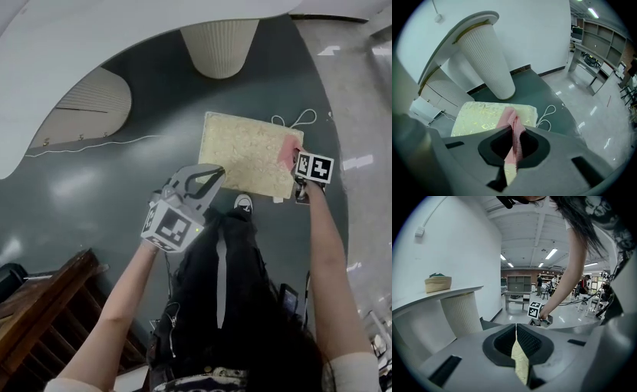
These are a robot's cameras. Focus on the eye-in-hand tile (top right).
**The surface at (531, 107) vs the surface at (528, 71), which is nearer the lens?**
Looks like the surface at (531, 107).

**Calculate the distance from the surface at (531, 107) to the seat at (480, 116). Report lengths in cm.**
roughly 16.5 cm

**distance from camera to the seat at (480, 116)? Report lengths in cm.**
It's about 16.6 cm away.

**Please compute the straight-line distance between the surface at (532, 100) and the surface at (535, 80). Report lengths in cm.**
Just about 34.1 cm.

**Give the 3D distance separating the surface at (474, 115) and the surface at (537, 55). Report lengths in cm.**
Approximately 112.6 cm.

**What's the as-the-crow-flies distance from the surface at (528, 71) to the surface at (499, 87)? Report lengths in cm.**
The distance is about 66.4 cm.

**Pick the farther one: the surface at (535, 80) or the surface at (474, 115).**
The surface at (535, 80) lies farther out.

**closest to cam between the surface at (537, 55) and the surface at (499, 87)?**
The surface at (499, 87), it seems.

